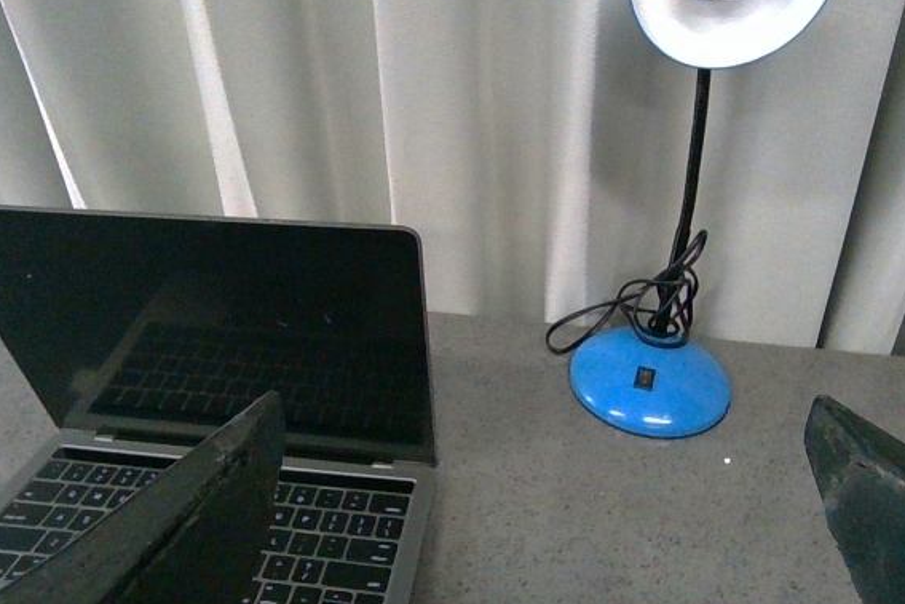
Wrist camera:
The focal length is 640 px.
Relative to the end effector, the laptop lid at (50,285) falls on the left.
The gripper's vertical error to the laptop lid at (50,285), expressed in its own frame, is 14 cm down.
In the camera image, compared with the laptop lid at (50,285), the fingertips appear lower.
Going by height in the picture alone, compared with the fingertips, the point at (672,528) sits lower.
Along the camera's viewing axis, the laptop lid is 41 cm out.
